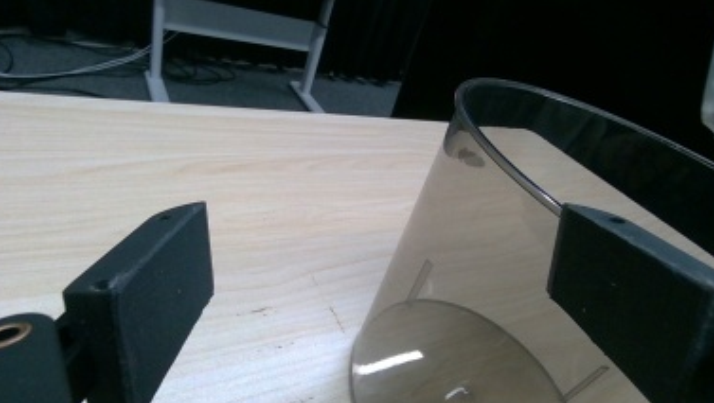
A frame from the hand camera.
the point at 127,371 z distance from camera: 6.1cm
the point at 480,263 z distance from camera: 12.9cm
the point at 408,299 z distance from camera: 16.3cm
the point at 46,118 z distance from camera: 31.7cm
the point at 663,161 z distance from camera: 18.3cm
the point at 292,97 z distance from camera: 223.6cm
